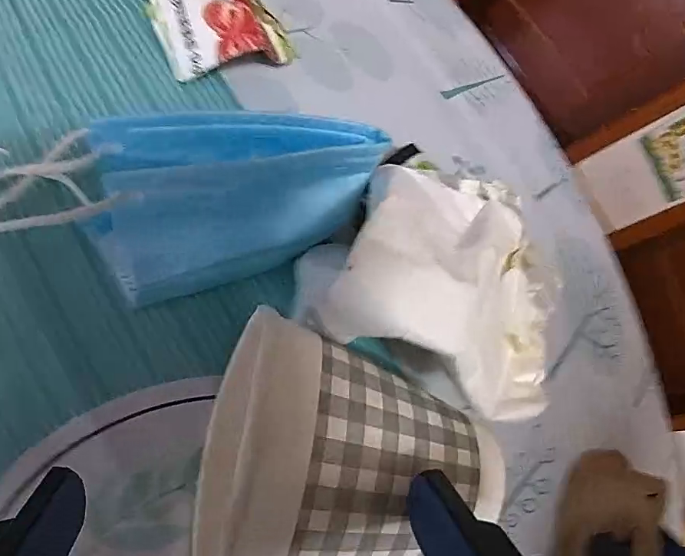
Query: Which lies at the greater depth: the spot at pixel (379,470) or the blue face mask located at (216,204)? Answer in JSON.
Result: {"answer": "blue face mask located at (216,204)"}
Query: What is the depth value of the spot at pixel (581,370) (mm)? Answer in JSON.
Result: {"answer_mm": 289}
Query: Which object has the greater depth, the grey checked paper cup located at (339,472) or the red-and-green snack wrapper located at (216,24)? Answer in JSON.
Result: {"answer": "red-and-green snack wrapper"}
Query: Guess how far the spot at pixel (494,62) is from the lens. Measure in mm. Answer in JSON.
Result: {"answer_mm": 364}
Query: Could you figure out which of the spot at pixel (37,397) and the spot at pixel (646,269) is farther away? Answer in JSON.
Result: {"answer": "spot at pixel (646,269)"}
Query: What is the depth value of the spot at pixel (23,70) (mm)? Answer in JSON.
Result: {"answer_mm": 158}
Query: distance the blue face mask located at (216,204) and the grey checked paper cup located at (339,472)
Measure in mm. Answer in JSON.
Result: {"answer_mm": 90}
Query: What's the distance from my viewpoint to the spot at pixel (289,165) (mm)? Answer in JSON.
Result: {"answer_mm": 149}
